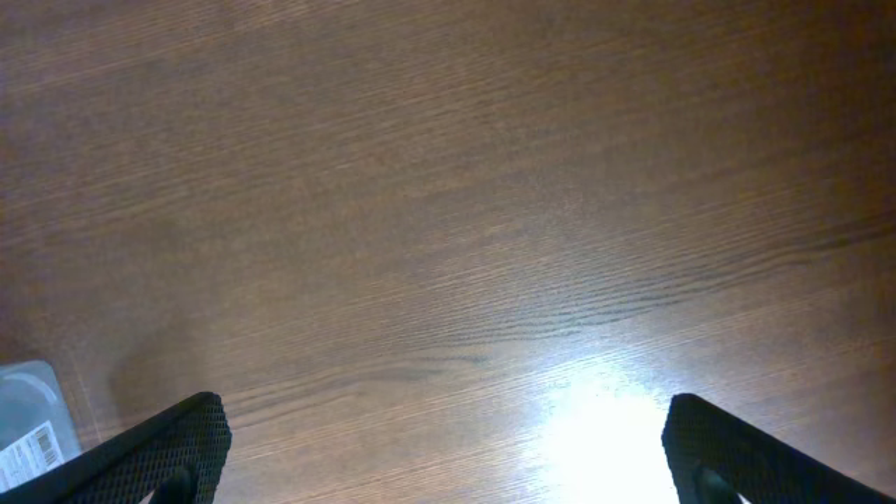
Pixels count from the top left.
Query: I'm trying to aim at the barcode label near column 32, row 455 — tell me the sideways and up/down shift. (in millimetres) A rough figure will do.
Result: To line the gripper up with the barcode label near column 32, row 455, it should move 272 mm left and 176 mm down.
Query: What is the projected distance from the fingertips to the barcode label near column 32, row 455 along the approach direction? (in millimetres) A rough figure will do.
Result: Along the gripper's pointing direction, the barcode label near column 32, row 455 lies ahead of the fingertips by 141 mm.
